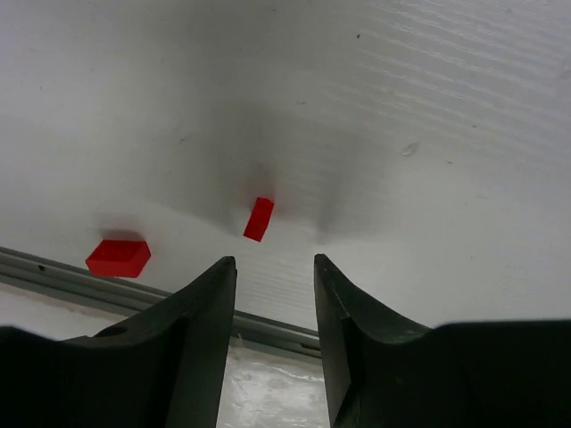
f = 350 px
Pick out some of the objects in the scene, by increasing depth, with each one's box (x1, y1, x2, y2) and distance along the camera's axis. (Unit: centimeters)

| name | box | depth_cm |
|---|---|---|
| red block | [244, 198, 274, 242] | 14.3 |
| red block | [86, 240, 151, 278] | 16.5 |

